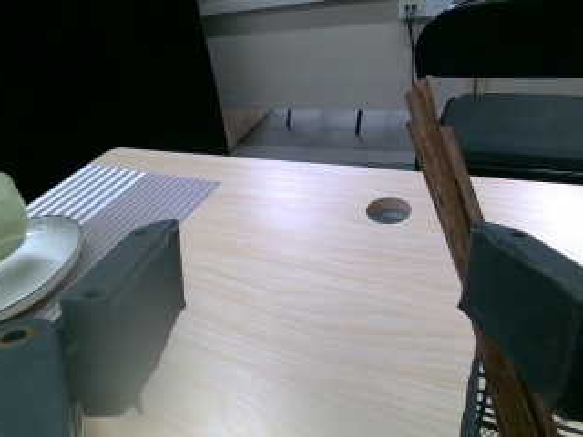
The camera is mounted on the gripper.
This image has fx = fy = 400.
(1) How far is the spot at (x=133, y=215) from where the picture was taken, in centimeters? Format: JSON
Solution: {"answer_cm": 53.9}
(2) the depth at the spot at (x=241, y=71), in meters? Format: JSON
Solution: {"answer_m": 1.782}
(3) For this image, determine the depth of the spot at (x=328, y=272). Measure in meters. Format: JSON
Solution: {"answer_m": 0.393}
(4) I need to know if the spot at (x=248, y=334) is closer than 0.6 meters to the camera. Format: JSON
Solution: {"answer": true}
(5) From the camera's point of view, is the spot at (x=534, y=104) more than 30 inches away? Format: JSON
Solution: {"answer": true}
